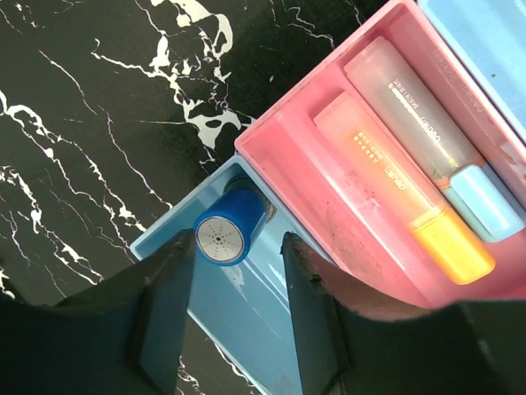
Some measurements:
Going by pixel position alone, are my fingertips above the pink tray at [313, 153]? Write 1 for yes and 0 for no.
0.
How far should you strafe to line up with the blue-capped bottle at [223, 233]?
Left by 0.3 in.
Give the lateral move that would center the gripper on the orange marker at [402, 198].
Right by 3.2 in.
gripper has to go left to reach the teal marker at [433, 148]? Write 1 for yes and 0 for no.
0
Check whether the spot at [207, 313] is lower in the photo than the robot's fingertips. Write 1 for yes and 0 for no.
1.
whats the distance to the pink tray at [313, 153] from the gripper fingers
2.9 in.
